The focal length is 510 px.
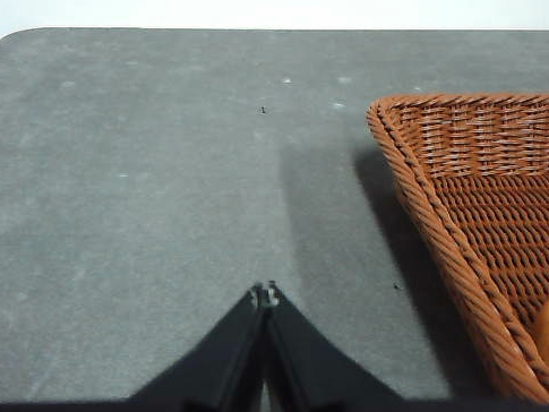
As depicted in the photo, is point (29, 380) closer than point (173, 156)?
Yes

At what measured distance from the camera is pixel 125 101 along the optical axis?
1.664 feet

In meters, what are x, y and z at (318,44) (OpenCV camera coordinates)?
(0.058, -0.213, 0.675)

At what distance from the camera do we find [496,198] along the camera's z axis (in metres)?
0.366

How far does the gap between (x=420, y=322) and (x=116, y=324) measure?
0.532ft

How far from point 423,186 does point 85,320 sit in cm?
19.5

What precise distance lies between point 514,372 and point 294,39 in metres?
0.586

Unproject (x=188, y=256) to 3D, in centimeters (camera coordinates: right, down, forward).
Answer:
(-5.3, 3.1, 31.8)

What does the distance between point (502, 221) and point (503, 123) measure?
0.283ft

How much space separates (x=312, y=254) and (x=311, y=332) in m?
0.221

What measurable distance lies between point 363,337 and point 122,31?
0.590 metres

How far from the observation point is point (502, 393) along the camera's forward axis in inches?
8.50

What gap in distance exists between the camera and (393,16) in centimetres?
72.6

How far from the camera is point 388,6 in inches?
28.29

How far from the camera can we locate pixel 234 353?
0.094 meters

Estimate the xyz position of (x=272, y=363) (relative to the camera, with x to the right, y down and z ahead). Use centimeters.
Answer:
(0.0, 3.3, 11.0)

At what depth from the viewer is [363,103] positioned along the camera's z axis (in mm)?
520

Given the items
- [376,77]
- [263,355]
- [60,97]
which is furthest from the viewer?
[376,77]

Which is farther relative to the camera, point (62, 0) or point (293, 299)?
point (62, 0)

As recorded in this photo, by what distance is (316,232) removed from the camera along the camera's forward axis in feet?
1.125

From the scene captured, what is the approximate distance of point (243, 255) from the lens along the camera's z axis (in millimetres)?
321

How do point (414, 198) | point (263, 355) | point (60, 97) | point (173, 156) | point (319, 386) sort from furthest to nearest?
point (60, 97), point (173, 156), point (414, 198), point (263, 355), point (319, 386)

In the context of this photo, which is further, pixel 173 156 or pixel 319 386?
pixel 173 156
